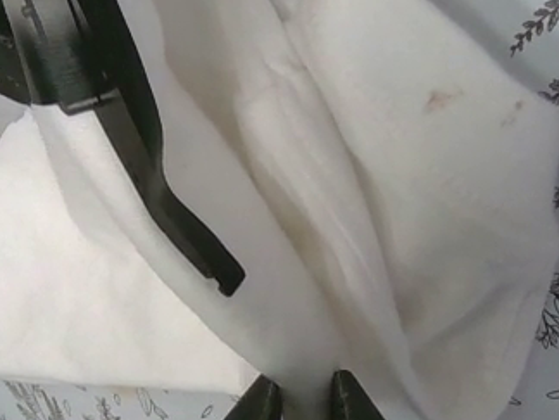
Tell me if the shirt near (345, 137) is nearer to the camera than 30 centimetres. Answer yes or no.
Answer:
Yes
Tell me if point (394, 215) is nearer to the camera than 30 centimetres. Answer yes or no.
Answer:
Yes
Tell me if point (414, 147) is nearer to the camera than 6.2 centimetres. Answer yes or no.
Answer:
No
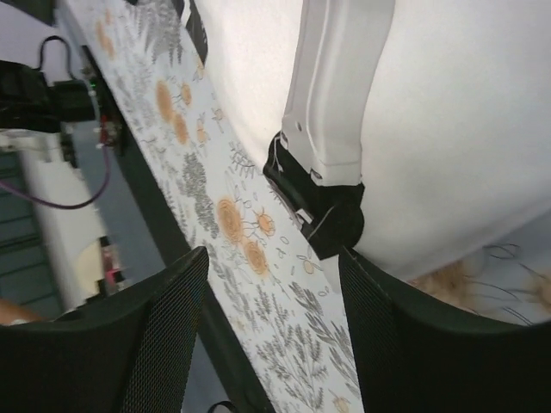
Tell me if the black-cuffed sleeve near (327, 198) is nearer to the camera than 8 centimetres. Answer yes or no.
Answer:
No
Tell me if the shirt near (448, 130) is nearer to the camera than 7.1 centimetres. Answer yes or no.
Answer:
No
Tell me if point (331, 102) is nearer to the camera than 5 centimetres. Answer yes or no.
Answer:
No
